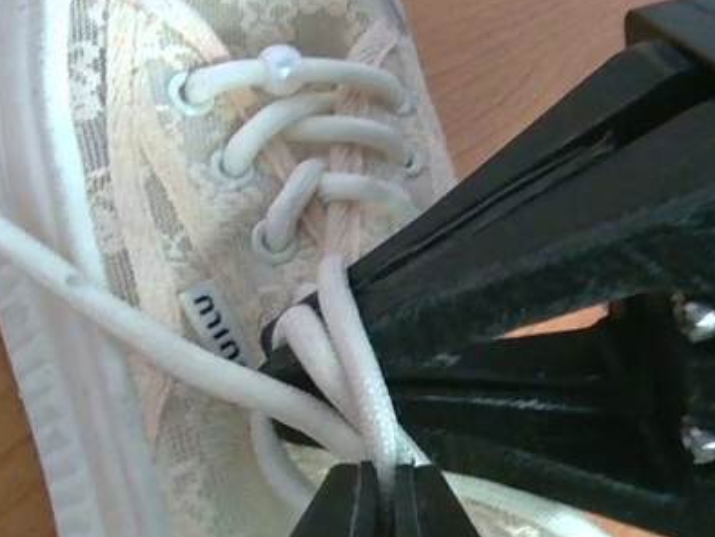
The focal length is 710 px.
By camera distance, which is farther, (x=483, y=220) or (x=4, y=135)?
(x=4, y=135)

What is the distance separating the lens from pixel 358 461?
0.323 ft

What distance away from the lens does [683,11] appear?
0.379ft

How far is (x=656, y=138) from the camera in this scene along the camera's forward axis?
86 millimetres

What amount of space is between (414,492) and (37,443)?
3.36 inches

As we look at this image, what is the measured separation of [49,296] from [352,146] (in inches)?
2.49

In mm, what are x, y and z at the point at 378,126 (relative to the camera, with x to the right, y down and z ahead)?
(4, -29, 142)

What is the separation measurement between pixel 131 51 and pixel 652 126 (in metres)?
0.09

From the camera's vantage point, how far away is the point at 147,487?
0.11 m

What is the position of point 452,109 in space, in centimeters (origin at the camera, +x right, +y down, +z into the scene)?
(3.3, -5.4, 24.1)

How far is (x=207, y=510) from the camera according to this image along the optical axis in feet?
0.38

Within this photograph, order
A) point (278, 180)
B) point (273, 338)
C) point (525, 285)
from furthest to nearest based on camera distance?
point (278, 180)
point (273, 338)
point (525, 285)

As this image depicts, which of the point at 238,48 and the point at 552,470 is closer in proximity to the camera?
the point at 552,470

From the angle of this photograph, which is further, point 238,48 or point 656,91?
point 238,48

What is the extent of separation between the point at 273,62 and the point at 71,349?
0.06 m

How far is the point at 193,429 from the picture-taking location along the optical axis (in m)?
0.12

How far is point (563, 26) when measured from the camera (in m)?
0.30

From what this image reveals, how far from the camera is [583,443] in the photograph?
107 mm

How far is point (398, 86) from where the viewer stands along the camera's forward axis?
0.500 ft

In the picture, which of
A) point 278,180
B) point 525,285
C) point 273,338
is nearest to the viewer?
point 525,285

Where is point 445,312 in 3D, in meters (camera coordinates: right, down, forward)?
(0.012, 0.006, 0.092)

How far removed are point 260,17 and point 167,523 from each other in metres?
0.11

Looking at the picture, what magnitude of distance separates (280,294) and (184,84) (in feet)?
0.14
